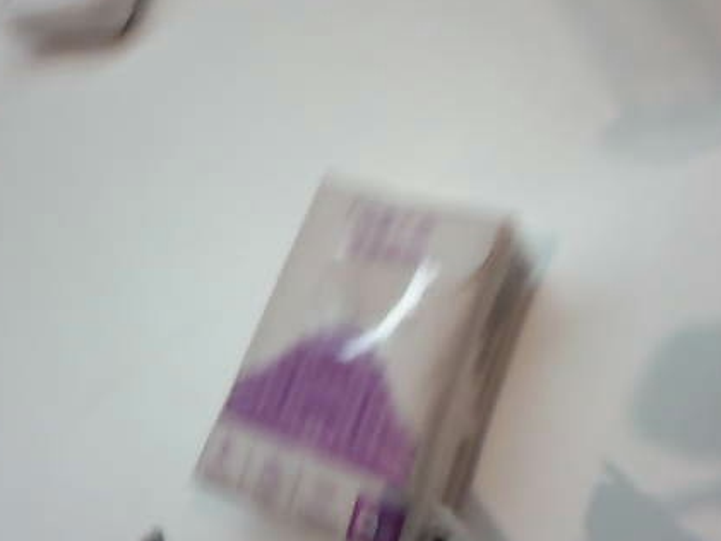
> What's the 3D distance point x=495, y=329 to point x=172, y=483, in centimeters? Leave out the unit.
9.6
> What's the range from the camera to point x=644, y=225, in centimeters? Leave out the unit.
18.6
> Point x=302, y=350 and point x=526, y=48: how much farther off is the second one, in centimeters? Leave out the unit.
4.7
